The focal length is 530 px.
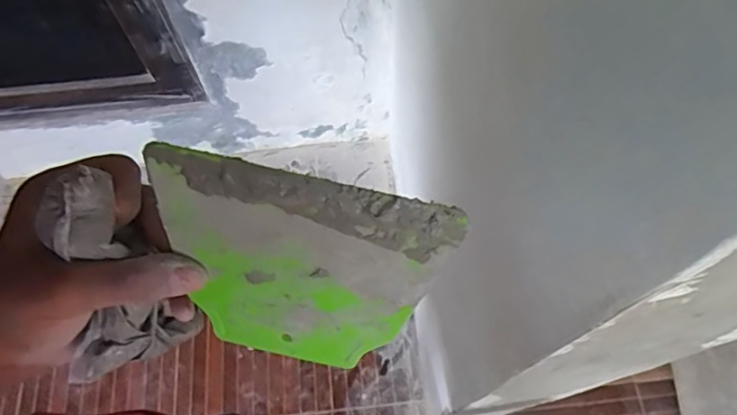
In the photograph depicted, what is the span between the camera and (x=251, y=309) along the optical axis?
253 millimetres

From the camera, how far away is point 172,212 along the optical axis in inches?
8.83

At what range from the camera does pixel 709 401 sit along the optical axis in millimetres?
1242

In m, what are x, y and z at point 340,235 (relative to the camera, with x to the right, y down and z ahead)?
(-0.012, 0.012, 0.220)

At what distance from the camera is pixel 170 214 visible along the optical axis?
0.225 meters

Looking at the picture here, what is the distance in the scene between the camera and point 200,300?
251 mm

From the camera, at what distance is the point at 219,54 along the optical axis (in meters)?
1.238

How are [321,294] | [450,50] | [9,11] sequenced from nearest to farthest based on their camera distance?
[321,294], [9,11], [450,50]

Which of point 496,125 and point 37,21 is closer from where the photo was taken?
point 37,21

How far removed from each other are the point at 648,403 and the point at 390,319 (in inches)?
54.27

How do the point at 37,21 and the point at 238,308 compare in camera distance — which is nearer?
the point at 238,308

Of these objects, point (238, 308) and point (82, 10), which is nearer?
point (238, 308)

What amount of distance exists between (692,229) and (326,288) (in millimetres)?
155

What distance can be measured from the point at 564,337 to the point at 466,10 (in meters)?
1.032

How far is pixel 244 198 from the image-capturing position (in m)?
0.215

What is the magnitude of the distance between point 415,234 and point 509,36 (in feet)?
3.932

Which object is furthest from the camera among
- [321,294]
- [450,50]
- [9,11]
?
[450,50]

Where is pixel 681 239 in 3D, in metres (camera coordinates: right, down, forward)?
(0.133, 0.014, 0.227)

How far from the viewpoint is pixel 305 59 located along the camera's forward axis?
4.254 ft

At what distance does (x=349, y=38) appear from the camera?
4.129 ft

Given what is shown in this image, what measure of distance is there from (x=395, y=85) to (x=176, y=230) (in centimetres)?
120.9

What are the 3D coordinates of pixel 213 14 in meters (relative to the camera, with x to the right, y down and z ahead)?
(-0.327, -0.407, 1.129)

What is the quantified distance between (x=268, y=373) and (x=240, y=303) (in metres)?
1.177
